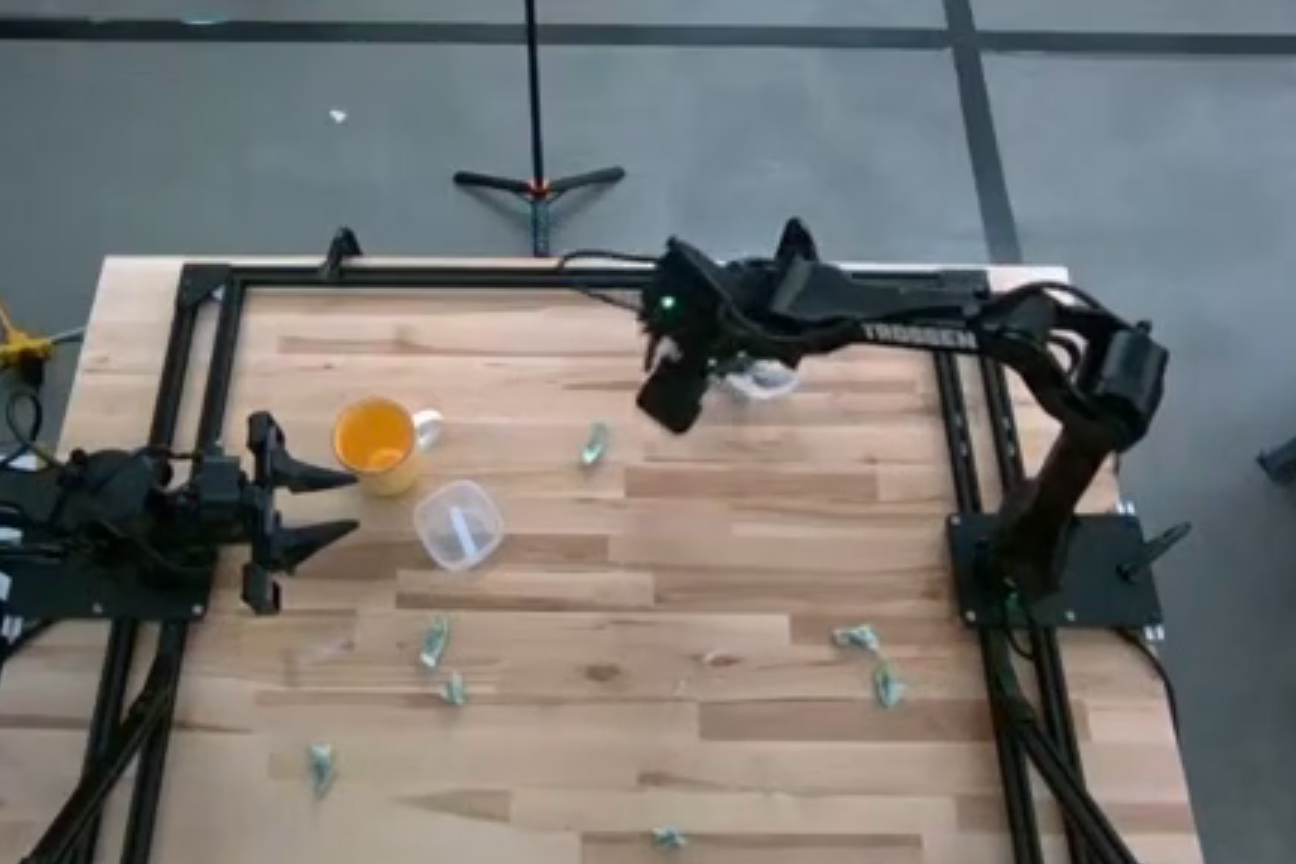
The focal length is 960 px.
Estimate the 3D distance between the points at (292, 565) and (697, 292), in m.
0.440
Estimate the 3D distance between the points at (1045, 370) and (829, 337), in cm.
16.3
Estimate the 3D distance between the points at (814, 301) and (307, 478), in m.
0.479
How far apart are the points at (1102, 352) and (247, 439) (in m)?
0.714
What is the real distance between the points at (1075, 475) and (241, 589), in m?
0.711
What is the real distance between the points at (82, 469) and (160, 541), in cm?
9.8
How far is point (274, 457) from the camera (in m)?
0.864
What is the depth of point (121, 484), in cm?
77.7
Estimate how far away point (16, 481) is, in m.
0.869
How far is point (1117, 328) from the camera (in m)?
0.719
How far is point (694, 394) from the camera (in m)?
0.970
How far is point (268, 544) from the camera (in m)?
0.838
